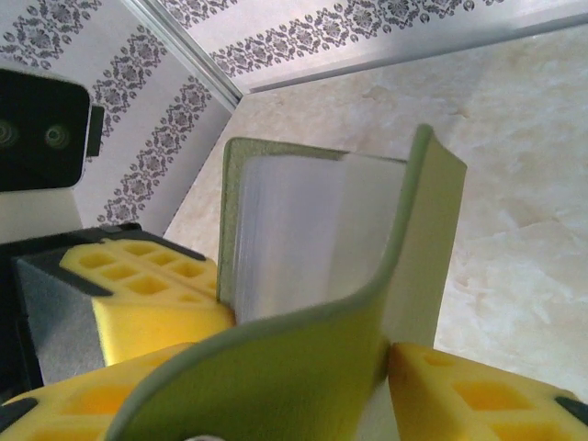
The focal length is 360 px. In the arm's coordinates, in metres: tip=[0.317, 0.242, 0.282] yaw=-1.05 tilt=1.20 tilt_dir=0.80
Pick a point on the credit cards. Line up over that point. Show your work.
Credit cards: at (294, 231)
Going straight down, the gripper lands: below the picture
Gap right in the picture ≈ 0.010 m
Gap up in the picture ≈ 0.028 m
Picture right, in the arm's axes = (cos(yaw), sin(yaw)) = (cos(-1.05), sin(-1.05)) = (0.498, -0.867)
Picture up, in the arm's axes = (-sin(yaw), cos(yaw)) = (0.867, 0.498)
Move = gap right * picture right + gap up * picture up = 0.010 * (0.498, -0.867) + 0.028 * (0.867, 0.498) = (0.029, 0.005) m
New position = tip + move = (0.317, 0.242) + (0.029, 0.005) = (0.346, 0.247) m
Length of the move = sqrt(0.029^2 + 0.005^2) = 0.029 m
Already lined up (within 0.02 m)? 0.029 >= 0.02, so no
